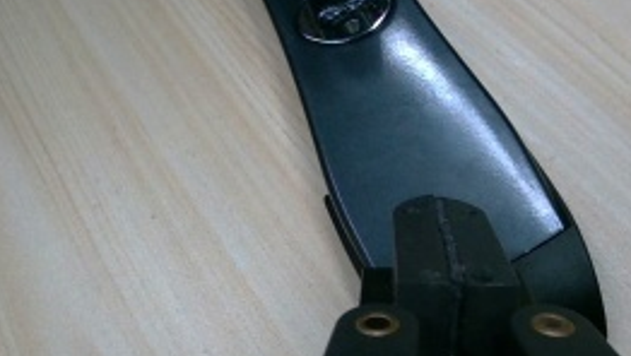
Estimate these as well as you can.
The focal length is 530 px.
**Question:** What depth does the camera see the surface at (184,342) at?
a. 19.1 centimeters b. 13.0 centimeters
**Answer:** b

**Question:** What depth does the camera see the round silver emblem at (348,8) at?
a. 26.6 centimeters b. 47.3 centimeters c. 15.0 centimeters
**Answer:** c

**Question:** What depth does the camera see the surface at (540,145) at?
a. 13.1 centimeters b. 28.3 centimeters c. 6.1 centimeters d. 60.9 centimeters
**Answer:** a

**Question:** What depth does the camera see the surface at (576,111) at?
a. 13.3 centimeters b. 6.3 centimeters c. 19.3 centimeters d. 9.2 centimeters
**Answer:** a

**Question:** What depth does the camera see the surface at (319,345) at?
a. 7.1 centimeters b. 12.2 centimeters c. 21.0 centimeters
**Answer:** b

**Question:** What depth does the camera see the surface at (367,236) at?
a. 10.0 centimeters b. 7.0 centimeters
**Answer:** a

